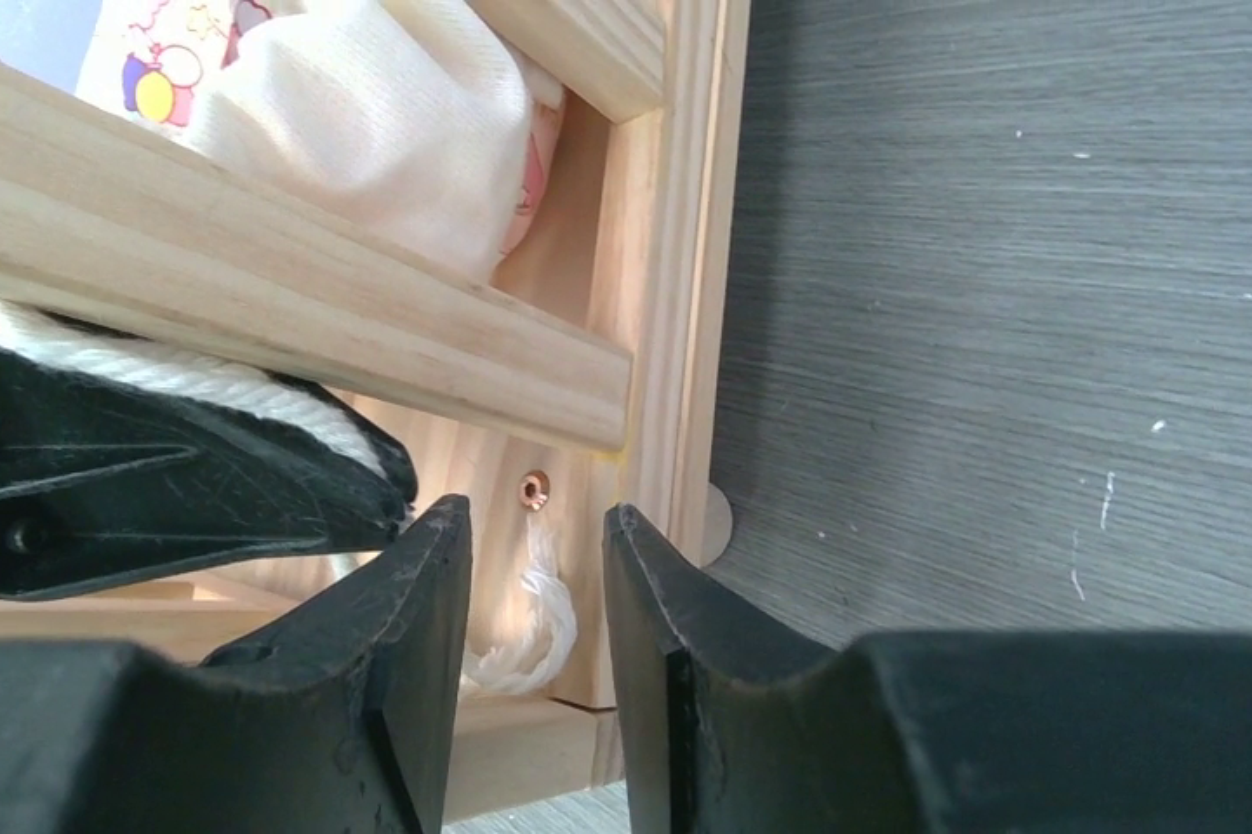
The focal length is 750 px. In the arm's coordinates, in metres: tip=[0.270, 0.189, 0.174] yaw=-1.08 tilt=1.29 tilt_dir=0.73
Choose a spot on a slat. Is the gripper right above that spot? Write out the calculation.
Slat: pixel (2, 191)
Going straight down, the gripper lands at: (831, 587)
Error right in the picture ≈ -0.002 m
Error up in the picture ≈ 0.025 m
Picture right, in the arm's axes = (cos(yaw), sin(yaw)) = (cos(-1.08), sin(-1.08)) = (0.471, -0.882)
Picture up, in the arm's axes = (-sin(yaw), cos(yaw)) = (0.882, 0.471)
Move = error right * picture right + error up * picture up = -0.002 * (0.471, -0.882) + 0.025 * (0.882, 0.471) = (0.021, 0.014) m
Target = tip + move = (0.270, 0.189) + (0.021, 0.014) = (0.291, 0.203) m
Distance to move = sqrt(0.021^2 + 0.014^2) = 0.025 m
Lined up (within 0.02 m)? 0.025 >= 0.02, so no
